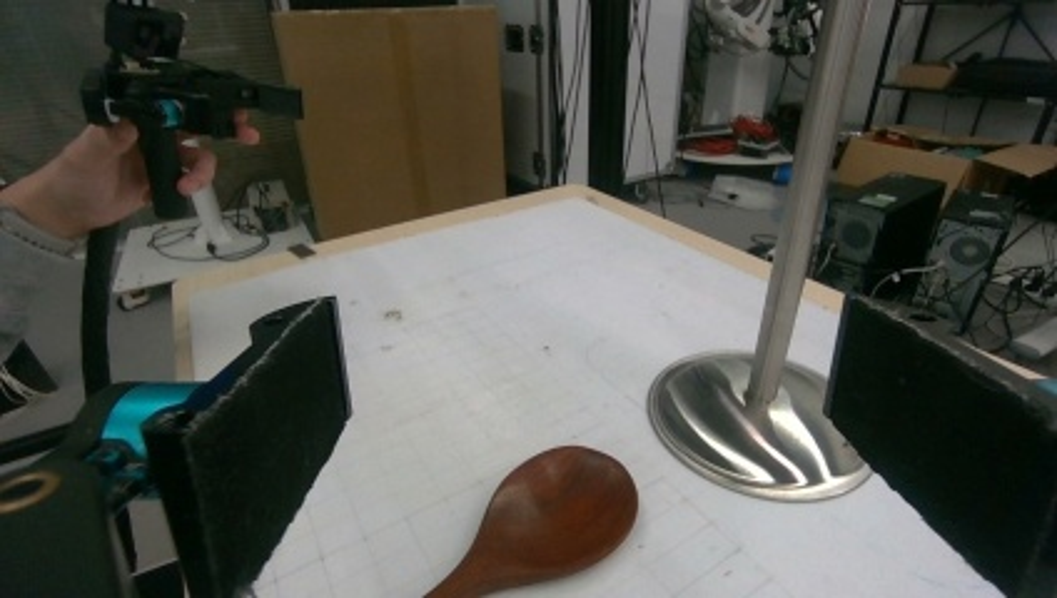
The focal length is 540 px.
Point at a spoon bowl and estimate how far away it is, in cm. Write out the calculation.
Pixel: (557, 512)
Edges: (462, 561), (632, 476)
Apparent size = √((632 − 462)² + (561 − 476)²) = 190 px
Actual size ≈ 10.3 cm
Distance = focal length × actual size ÷ apparent size = 540 × 10.3 ÷ 190 = 29.3 cm
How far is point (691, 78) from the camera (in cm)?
322.9
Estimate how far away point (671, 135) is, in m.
2.862
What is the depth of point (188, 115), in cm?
37.1
